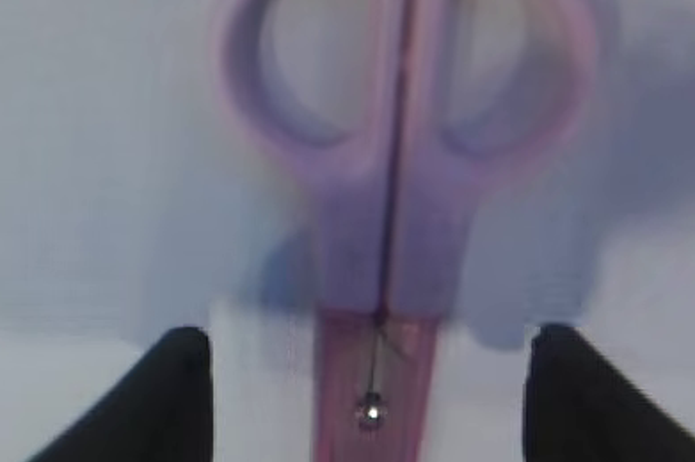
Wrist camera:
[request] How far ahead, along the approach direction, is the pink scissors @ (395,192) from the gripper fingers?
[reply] 1.2 centimeters.
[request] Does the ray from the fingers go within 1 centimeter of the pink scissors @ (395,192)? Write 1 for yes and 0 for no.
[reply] 0
